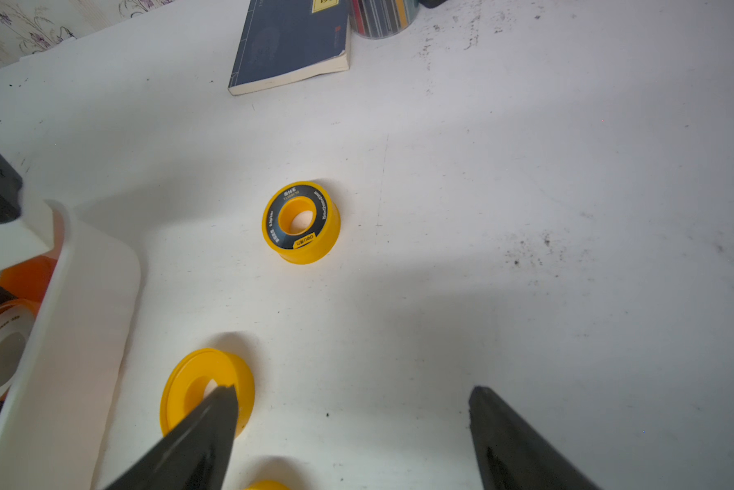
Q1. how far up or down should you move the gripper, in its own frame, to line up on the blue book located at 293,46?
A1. 0.131 m up

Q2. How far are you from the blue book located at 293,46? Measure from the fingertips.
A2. Roughly 0.308 m

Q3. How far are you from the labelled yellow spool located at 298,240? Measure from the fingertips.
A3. Roughly 0.113 m

